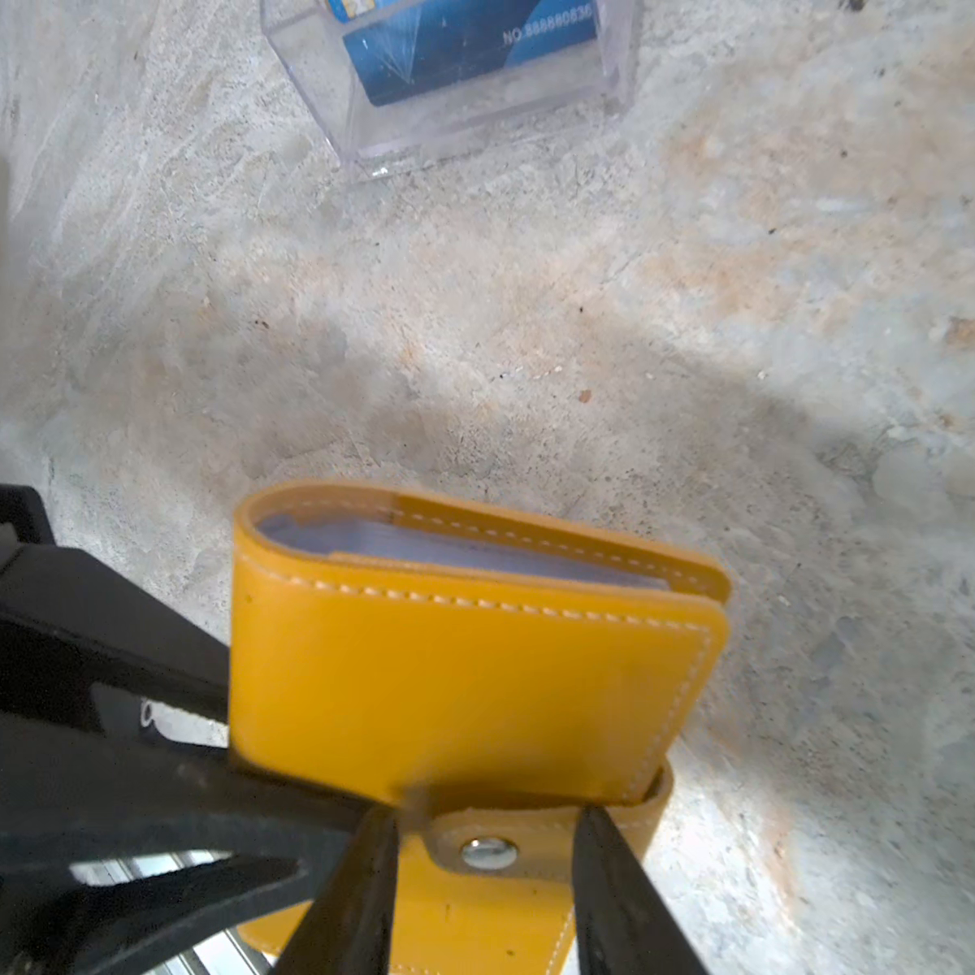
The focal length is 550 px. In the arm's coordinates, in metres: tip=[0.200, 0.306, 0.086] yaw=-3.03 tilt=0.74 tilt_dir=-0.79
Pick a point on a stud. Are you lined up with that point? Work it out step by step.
Stud: pixel (489, 855)
Where the gripper would land, going straight down: (469, 839)
Gap right in the picture: about 0.003 m
Gap up in the picture: about -0.002 m
Picture right, in the arm's axes = (cos(yaw), sin(yaw)) = (cos(-3.03), sin(-3.03)) = (-0.994, -0.111)
Picture up, in the arm's axes = (-sin(yaw), cos(yaw)) = (0.111, -0.994)
Move = gap right * picture right + gap up * picture up = 0.003 * (-0.994, -0.111) + (-0.002) * (0.111, -0.994) = (-0.003, 0.002) m
Goal = tip + move = (0.200, 0.306) + (-0.003, 0.002) = (0.197, 0.308) m
Distance to move = sqrt((-0.003)^2 + 0.002^2) = 0.004 m
Lined up (within 0.02 m)? 0.004 < 0.02, so yes
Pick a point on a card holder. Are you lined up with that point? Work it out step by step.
Card holder: pixel (468, 676)
Where the gripper would land, going straight down: (469, 839)
Gap right in the picture: about 0.007 m
Gap up in the picture: about 0.028 m
Picture right, in the arm's axes = (cos(yaw), sin(yaw)) = (cos(-3.03), sin(-3.03)) = (-0.994, -0.111)
Picture up, in the arm's axes = (-sin(yaw), cos(yaw)) = (0.111, -0.994)
Move = gap right * picture right + gap up * picture up = 0.007 * (-0.994, -0.111) + 0.028 * (0.111, -0.994) = (-0.004, -0.029) m
Goal = tip + move = (0.200, 0.306) + (-0.004, -0.029) = (0.196, 0.277) m
Distance to move = sqrt((-0.004)^2 + (-0.029)^2) = 0.029 m
Lined up (within 0.02 m)? 0.029 >= 0.02, so no
